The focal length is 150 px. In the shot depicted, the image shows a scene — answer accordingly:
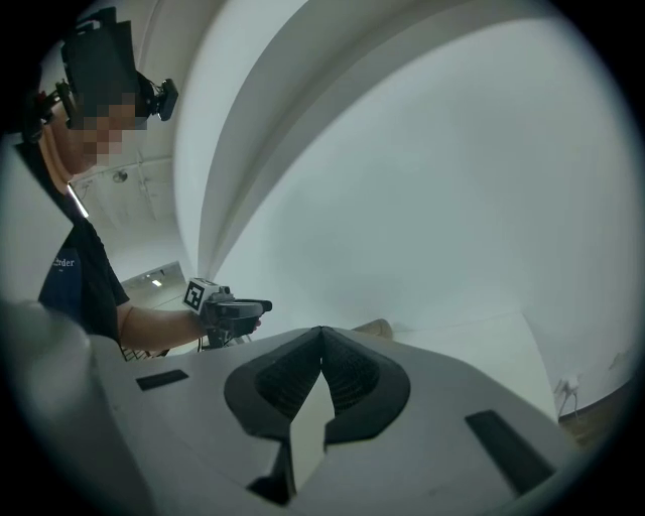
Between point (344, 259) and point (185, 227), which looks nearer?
point (344, 259)

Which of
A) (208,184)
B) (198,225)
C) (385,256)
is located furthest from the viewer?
(198,225)

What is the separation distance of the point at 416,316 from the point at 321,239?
1.119 ft

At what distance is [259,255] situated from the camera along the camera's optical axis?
0.764 m

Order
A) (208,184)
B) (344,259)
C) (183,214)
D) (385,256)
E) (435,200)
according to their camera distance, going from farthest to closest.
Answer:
(183,214) > (208,184) > (344,259) > (385,256) > (435,200)

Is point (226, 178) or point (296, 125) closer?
point (296, 125)

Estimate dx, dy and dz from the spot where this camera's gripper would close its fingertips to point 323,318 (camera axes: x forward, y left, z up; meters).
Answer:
(0.469, -0.013, -0.197)

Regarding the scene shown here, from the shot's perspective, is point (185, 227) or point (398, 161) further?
point (185, 227)

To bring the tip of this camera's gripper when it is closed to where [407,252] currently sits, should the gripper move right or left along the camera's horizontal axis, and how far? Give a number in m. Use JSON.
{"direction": "right", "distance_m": 0.199}

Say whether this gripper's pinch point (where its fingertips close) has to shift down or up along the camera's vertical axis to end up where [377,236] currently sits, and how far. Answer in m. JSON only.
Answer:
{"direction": "up", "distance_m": 0.100}

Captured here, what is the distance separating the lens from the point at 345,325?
1.657 feet

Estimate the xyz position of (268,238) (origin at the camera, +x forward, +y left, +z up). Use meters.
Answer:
(0.660, 0.238, 0.080)

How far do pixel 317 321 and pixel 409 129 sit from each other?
0.680 meters

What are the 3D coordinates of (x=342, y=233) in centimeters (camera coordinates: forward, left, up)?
(41.0, -5.7, 6.2)

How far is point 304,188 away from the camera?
0.450 meters

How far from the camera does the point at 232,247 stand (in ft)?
3.348

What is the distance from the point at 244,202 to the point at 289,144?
425 mm

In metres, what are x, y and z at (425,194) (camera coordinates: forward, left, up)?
(0.254, -0.206, 0.123)

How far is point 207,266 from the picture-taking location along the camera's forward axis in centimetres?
171.2

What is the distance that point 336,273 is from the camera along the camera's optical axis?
46.6 cm

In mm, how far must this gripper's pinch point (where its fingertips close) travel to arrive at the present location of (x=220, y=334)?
298

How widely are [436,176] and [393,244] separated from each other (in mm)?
168

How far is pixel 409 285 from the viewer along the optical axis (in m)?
0.327

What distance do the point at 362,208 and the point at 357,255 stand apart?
0.124 metres

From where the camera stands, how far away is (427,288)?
301 mm

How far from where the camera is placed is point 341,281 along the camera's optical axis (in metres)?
0.462

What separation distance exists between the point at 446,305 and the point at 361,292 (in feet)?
0.735
